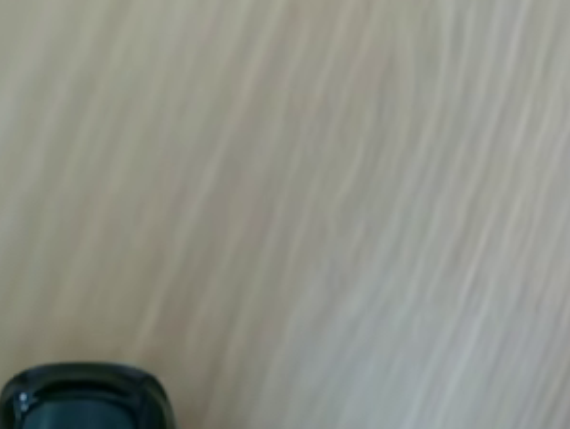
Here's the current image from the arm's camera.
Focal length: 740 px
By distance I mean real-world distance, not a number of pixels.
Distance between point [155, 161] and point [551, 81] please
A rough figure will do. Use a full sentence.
From point [155, 161] to point [551, 81] it is 8 centimetres.

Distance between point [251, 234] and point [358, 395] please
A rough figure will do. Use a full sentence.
From point [251, 234] to point [358, 395] it is 4 centimetres.

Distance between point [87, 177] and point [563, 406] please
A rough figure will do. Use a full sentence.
From point [87, 177] to point [563, 406] it is 10 centimetres.

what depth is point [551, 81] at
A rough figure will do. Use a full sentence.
The distance from the camera to point [551, 81] is 16 centimetres.

